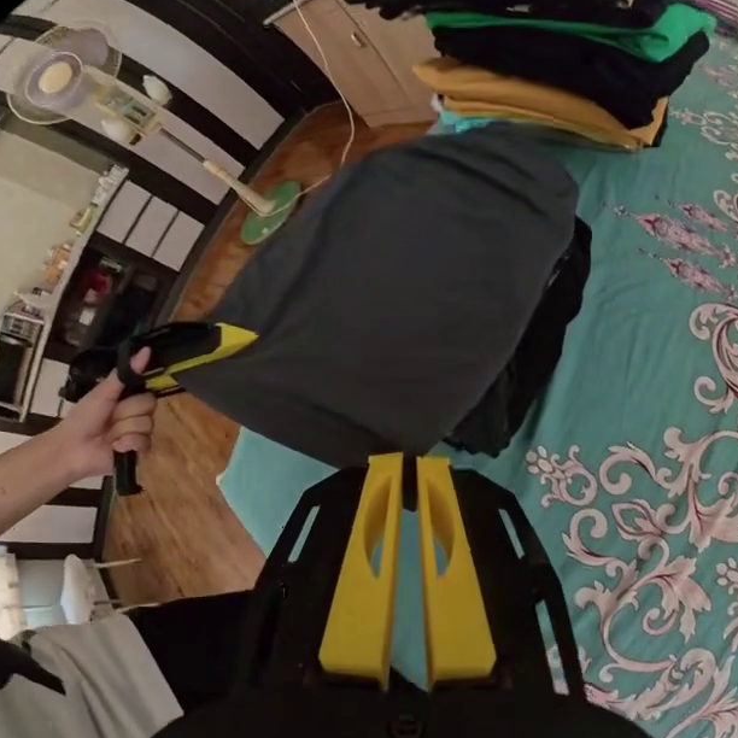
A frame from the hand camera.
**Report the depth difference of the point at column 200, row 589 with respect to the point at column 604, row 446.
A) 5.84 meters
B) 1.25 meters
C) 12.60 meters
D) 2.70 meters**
B)

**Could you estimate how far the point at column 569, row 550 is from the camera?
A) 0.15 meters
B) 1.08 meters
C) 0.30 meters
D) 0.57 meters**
C)

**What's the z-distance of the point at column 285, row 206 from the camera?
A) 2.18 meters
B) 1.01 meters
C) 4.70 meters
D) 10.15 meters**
A)

